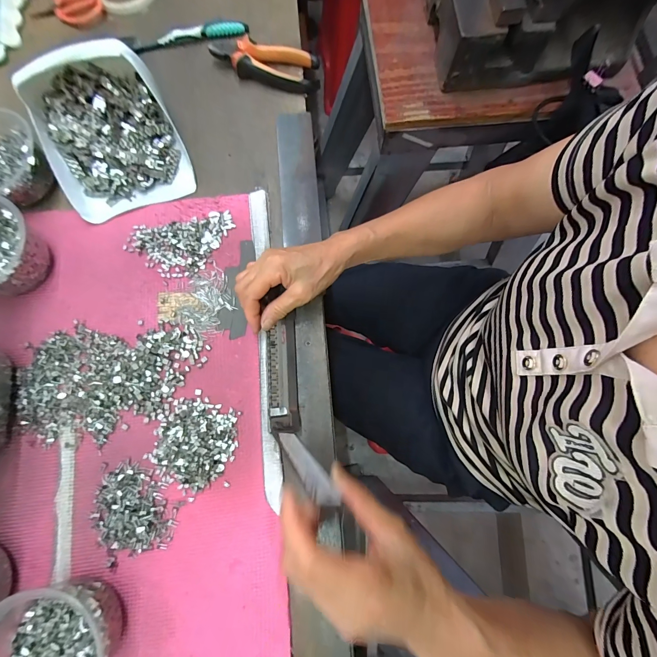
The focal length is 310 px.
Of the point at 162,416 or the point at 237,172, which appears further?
the point at 237,172

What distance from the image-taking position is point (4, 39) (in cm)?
46.1

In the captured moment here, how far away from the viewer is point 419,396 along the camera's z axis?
1.585 ft

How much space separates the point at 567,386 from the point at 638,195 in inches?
5.40

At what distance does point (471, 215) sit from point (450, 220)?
2.3 centimetres

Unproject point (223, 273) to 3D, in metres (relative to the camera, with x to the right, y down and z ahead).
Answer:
(-0.129, -0.067, 0.383)

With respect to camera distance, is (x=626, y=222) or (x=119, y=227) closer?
(x=626, y=222)

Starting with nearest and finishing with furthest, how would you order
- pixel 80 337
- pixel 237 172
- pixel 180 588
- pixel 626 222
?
pixel 626 222, pixel 180 588, pixel 80 337, pixel 237 172

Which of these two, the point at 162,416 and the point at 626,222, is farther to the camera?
the point at 162,416

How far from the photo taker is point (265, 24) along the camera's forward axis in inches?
19.48

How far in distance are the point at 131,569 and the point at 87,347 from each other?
24.1 centimetres

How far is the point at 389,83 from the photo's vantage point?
49.3 centimetres

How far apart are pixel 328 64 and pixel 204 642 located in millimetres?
1575

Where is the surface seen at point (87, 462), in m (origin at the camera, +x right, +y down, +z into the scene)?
(-0.262, 0.146, 0.340)

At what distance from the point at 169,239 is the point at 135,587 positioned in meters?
0.381

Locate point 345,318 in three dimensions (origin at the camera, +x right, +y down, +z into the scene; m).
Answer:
(0.031, -0.019, 0.577)

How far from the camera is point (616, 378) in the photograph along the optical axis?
20.1cm

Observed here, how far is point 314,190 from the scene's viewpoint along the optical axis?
1.349 feet

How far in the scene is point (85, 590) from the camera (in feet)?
0.952

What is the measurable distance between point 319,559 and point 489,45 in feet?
2.038

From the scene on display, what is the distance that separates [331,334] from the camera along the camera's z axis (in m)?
0.533

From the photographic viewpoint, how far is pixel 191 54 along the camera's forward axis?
0.472 m

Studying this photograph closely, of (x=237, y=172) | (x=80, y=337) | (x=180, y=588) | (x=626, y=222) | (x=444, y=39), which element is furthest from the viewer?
(x=444, y=39)
